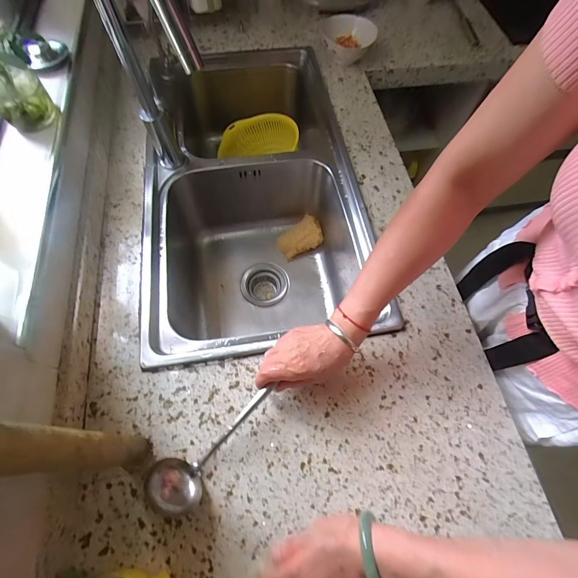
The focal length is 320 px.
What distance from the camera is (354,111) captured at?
706mm

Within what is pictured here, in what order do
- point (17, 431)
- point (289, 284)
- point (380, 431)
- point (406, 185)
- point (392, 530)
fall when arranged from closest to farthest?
point (17, 431)
point (392, 530)
point (380, 431)
point (406, 185)
point (289, 284)

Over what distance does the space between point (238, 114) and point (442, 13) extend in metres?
0.643

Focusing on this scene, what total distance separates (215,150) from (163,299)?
0.578m

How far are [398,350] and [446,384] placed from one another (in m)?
0.080

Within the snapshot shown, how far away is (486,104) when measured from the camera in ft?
0.947

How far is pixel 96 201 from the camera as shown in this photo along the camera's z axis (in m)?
0.560

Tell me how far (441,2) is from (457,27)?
11.4 centimetres

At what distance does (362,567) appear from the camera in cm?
32.5

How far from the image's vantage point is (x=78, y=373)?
16.92 inches

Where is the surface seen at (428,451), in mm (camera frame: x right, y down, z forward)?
(187, 218, 423)

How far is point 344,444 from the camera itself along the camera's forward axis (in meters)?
0.425

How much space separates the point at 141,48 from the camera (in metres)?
0.794

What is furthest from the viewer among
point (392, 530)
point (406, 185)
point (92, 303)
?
point (406, 185)

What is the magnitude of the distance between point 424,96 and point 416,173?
34.1 cm

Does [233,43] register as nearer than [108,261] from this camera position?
No

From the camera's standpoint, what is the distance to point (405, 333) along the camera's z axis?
490mm

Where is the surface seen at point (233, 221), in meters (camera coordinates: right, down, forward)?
(-0.135, -0.164, 0.771)

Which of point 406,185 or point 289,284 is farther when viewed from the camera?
point 289,284

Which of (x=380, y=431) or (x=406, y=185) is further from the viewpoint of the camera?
(x=406, y=185)

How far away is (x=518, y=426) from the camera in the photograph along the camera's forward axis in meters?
0.459

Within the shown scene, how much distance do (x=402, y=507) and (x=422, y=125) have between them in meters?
1.084

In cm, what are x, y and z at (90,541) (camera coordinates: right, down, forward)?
(-23.4, 29.8, 37.3)
